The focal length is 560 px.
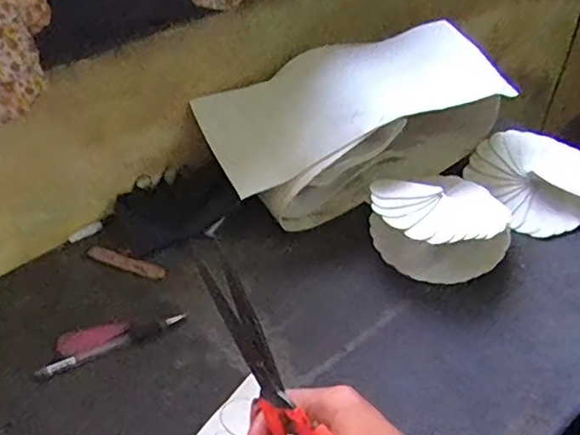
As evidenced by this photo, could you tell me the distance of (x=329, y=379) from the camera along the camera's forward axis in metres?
0.490

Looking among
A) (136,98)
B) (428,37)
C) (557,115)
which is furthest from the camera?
(557,115)

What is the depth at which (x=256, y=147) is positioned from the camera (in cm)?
59.2

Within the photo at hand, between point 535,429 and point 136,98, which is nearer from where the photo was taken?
point 535,429

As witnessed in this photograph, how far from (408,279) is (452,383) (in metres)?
0.116

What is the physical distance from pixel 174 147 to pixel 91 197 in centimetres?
10.7

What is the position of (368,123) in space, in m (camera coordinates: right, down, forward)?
(0.079, -0.096, 0.573)

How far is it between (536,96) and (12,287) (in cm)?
126.1

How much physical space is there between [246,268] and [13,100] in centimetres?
26.4

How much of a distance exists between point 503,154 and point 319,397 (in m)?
0.408

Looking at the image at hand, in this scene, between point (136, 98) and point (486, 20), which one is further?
point (486, 20)

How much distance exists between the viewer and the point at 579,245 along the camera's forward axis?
589 mm

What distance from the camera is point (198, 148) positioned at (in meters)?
0.652

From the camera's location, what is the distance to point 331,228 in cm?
61.8

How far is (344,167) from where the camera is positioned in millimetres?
603

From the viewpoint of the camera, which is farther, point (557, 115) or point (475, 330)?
point (557, 115)

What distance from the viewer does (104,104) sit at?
55.7 centimetres

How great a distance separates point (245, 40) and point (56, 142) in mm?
231

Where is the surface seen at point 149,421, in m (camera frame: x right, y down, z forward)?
(-0.114, 0.165, 0.455)

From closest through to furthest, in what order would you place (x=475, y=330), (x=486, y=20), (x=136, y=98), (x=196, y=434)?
(x=196, y=434), (x=475, y=330), (x=136, y=98), (x=486, y=20)

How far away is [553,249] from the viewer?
23.18 inches

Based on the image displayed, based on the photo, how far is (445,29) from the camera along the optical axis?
678 millimetres

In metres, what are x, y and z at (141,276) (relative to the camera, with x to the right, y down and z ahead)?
(-0.150, 0.060, 0.566)
